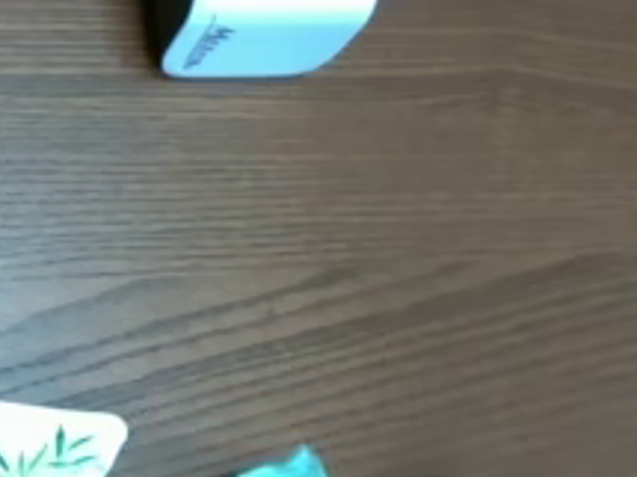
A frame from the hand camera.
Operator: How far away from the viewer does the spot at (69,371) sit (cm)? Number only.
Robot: 38.8
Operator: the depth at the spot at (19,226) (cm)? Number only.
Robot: 39.0
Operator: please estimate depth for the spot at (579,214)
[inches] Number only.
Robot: 22.3
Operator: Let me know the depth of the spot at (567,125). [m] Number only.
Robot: 0.575
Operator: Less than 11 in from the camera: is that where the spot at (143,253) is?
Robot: no
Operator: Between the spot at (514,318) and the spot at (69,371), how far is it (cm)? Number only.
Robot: 24.3
